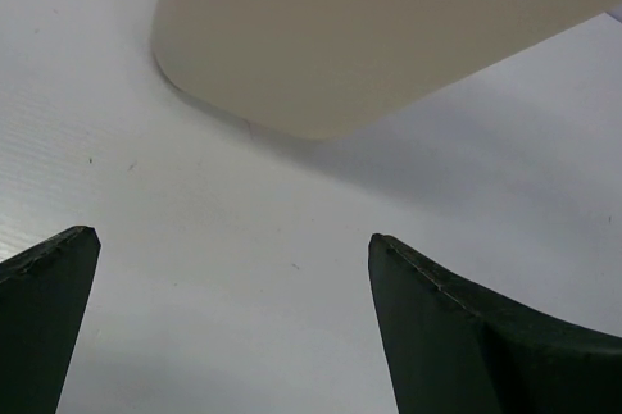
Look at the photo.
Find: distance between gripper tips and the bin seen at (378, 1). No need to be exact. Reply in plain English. Right now, the bin seen at (378, 1) is 6 inches from the gripper tips.
